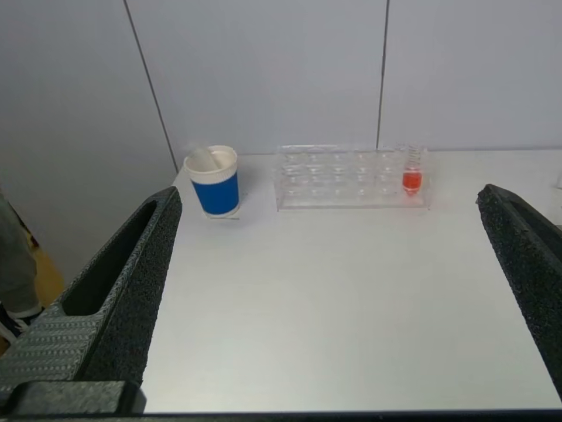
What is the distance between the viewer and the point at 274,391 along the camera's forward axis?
1.276 ft

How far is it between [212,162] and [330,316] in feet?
0.998

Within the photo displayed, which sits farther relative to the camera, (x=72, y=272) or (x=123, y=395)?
(x=72, y=272)

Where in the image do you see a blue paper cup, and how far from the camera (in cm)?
(215,181), 55.6 cm

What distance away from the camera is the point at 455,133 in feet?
2.215

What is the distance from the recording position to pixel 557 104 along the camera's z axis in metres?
0.617

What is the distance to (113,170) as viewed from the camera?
83.7 centimetres

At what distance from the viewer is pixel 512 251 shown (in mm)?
97

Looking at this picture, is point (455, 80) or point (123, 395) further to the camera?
point (455, 80)

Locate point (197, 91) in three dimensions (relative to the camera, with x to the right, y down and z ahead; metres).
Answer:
(-0.148, -0.213, 0.684)

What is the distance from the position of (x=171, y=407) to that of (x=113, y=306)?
1.207 feet

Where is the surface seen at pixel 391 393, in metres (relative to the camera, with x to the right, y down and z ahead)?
(0.111, 0.183, 0.373)

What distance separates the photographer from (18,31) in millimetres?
651

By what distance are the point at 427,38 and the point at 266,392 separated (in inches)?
21.77

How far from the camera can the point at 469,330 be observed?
1.368ft

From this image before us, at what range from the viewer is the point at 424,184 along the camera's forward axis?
0.600 m

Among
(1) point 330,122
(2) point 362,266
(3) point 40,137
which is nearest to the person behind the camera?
(2) point 362,266

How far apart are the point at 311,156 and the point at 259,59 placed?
0.614 feet
